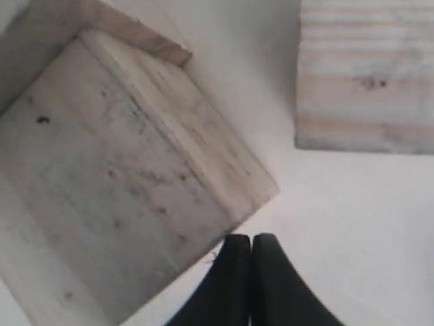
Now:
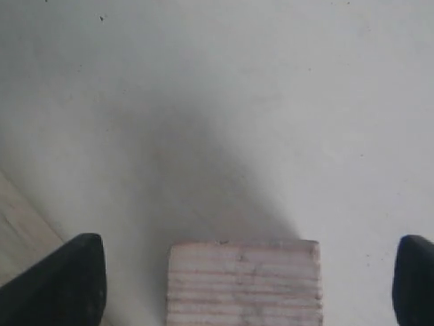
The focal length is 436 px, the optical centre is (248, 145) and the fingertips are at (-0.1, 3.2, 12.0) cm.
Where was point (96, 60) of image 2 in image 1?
out of view
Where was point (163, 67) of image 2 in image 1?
out of view
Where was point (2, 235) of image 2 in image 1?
out of view
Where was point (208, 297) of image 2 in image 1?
[358, 17]
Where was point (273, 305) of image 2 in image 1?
out of view
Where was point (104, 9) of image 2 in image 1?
out of view
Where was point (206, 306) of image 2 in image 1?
[355, 29]
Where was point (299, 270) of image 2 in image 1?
out of view
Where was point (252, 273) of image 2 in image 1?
out of view
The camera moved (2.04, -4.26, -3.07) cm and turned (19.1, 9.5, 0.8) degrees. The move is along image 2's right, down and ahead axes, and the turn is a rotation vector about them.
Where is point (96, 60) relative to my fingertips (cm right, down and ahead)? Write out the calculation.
In image 1: out of view, so can't triangulate
Depth: about 22.7 cm
Right of the camera = (x - centre x) * depth / focal length = (96 - 248) * 22.7 / 436 = -7.9 cm
Down from the camera = (y - centre y) * depth / focal length = (60 - 145) * 22.7 / 436 = -4.4 cm
Offset = (right, down, depth) - fingertips = (-7.9, -4.4, 22.7) - (-0.1, 3.2, 12.0) = (-7.8, -7.6, 10.7) cm
Between the fingers? no
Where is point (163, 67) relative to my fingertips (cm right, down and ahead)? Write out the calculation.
In image 1: out of view, so can't triangulate
Depth: about 22.2 cm
Right of the camera = (x - centre x) * depth / focal length = (163 - 248) * 22.2 / 436 = -4.3 cm
Down from the camera = (y - centre y) * depth / focal length = (67 - 145) * 22.2 / 436 = -4.0 cm
Offset = (right, down, depth) - fingertips = (-4.3, -4.0, 22.2) - (-0.1, 3.2, 12.0) = (-4.2, -7.2, 10.2) cm
Between the fingers? no
